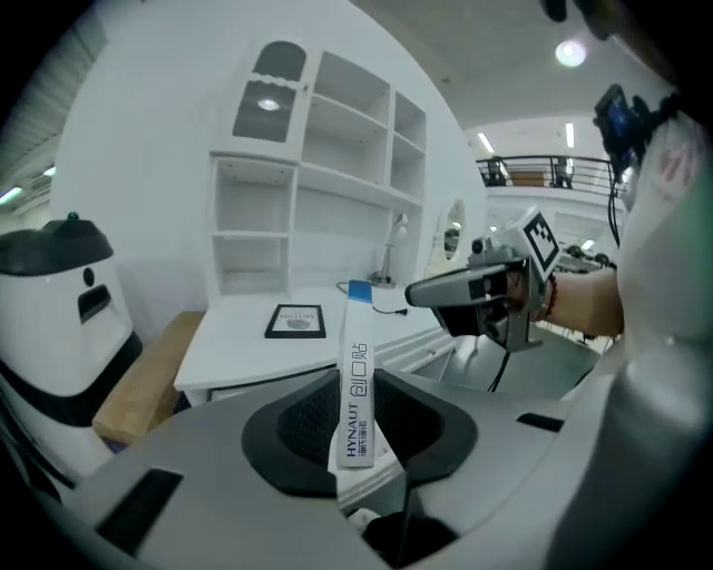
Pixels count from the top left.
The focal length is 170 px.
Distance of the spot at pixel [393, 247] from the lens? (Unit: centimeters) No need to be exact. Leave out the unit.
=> 95
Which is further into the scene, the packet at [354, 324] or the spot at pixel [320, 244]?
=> spot at pixel [320, 244]
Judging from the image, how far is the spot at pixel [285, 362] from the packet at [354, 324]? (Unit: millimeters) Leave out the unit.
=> 261
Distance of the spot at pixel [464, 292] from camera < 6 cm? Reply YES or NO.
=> NO
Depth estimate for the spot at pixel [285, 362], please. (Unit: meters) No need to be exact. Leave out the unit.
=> 0.31
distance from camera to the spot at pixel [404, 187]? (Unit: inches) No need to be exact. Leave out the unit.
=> 36
